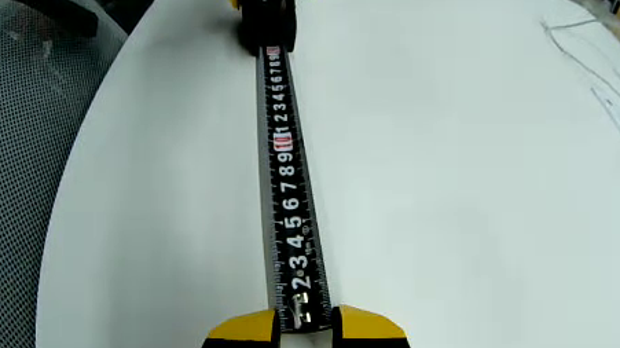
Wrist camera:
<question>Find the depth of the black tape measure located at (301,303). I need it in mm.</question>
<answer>Measured from the camera, the black tape measure located at (301,303) is 116 millimeters away.</answer>
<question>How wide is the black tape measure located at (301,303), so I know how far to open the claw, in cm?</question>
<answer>The real width of the black tape measure located at (301,303) is roughly 2.4 centimeters.</answer>
